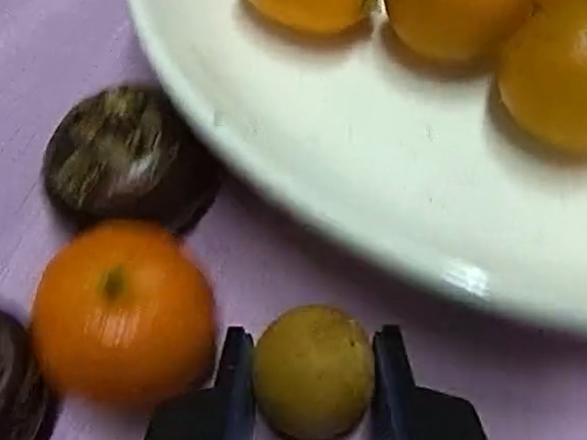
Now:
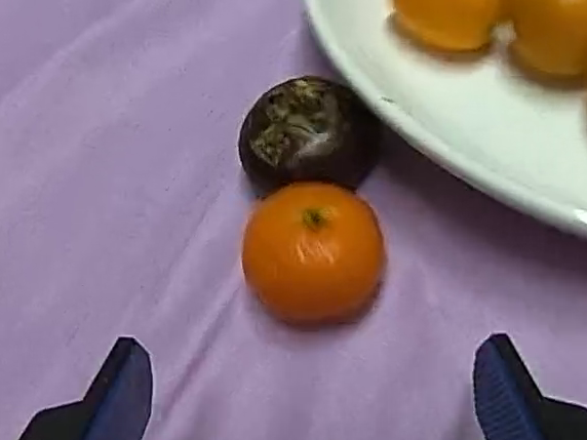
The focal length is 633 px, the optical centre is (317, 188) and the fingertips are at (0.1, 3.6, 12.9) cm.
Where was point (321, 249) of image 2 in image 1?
[119, 326]
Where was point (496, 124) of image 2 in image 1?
[365, 135]
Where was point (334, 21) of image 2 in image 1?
[159, 8]
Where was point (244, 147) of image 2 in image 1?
[46, 180]
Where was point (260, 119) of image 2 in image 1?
[63, 144]
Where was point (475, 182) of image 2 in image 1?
[328, 232]
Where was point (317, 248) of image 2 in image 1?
[115, 325]
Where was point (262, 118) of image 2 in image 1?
[65, 142]
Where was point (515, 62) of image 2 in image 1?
[394, 46]
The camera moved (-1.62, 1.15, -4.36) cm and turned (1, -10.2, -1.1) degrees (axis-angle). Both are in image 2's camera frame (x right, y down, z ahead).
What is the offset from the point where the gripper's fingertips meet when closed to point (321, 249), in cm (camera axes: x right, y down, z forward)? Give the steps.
Match in image 1: (119, 326)
Lens distortion: large, but it mostly cancels out here
Corrected for the turn = (119, 326) rotated by (-1, 10.2, 1.1) degrees = (234, 329)
Disparity in x = 234 - 321 = -87 px
Pixels from centre = 234 - 317 = -83 px
Depth = (focal length · move right - pixels from centre · move ahead) / disparity = (633 · (-1.62) - (-83) · (-4.36)) / (-87) = (-1025.46 - 361.88) / (-87) = -1387.34 / (-87) = 15.9 cm
Right of the camera = (x - centre x) · depth / focal length = (321 - 317) · 15.9 / 633 = 0.1 cm
Down from the camera = (y - centre y) · depth / focal length = (249 - 188) · 15.9 / 633 = 1.5 cm
From the fingertips = (right, down, depth) - fingertips = (0.1, 1.5, 15.9) - (0.1, 3.6, 12.9) = (0.0, -2.1, 3.0) cm
Would the fingertips close on that exact spot? no
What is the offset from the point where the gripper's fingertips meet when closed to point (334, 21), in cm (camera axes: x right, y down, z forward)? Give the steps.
Match in image 1: (159, 8)
Lens distortion: too large to triangulate
Depth ≈ 19.4 cm
Right of the camera ≈ 0.5 cm
Down from the camera ≈ -5.3 cm
From the fingertips = (right, down, depth) - fingertips = (0.5, -5.3, 19.4) - (0.1, 3.6, 12.9) = (0.4, -8.9, 6.5) cm
Would the fingertips close on that exact spot? no
